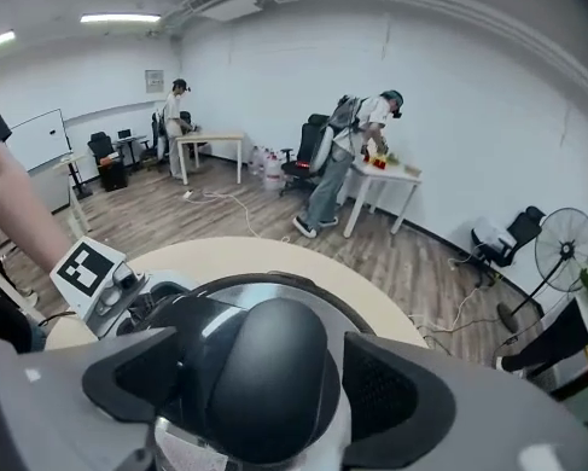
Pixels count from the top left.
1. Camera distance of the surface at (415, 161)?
Estimated at 87.6 in.
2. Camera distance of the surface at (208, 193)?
Estimated at 98.9 in.
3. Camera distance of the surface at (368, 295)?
Estimated at 20.7 in.
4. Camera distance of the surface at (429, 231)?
Estimated at 98.5 in.
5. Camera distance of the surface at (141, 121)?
Estimated at 119.5 in.
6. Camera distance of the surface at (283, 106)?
Estimated at 108.3 in.
